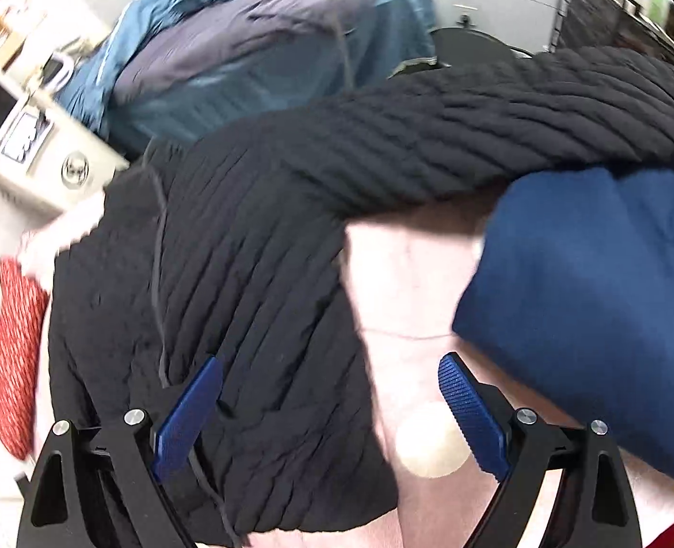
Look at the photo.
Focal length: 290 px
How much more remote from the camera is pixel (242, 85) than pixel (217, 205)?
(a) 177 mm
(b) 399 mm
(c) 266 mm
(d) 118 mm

(b)

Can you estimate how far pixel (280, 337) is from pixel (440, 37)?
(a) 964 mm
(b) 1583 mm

(a)

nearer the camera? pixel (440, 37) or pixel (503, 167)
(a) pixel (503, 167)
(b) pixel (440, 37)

(a)

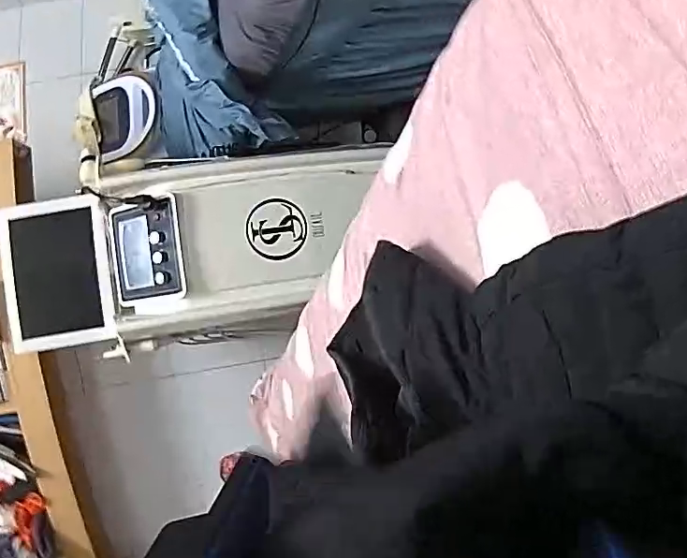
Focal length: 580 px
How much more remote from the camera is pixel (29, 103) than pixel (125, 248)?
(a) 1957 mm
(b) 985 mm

(b)

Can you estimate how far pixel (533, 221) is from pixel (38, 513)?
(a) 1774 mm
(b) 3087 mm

(a)

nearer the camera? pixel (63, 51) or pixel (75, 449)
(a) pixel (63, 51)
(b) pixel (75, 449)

(b)

